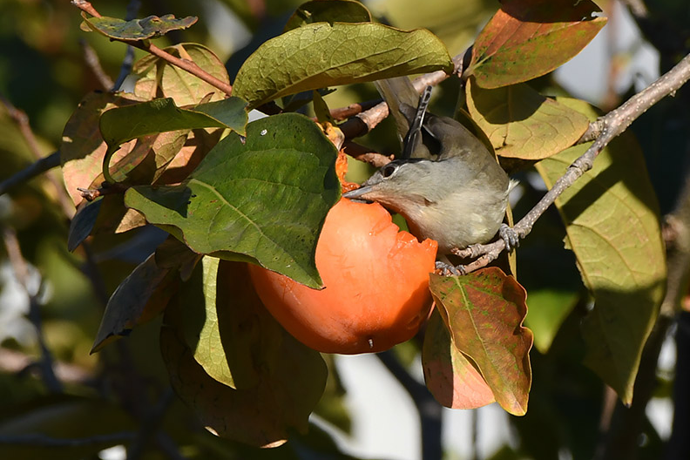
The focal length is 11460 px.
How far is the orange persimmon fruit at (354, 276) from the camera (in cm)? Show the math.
Endpoints: (248, 269), (434, 269)
Physical size ≈ 7.4 cm
Size in the image = 434 - 248 = 186 px
Distance = focal length * physical size / size in the image = 11460 * 7.4 / 186 = 455.9 cm
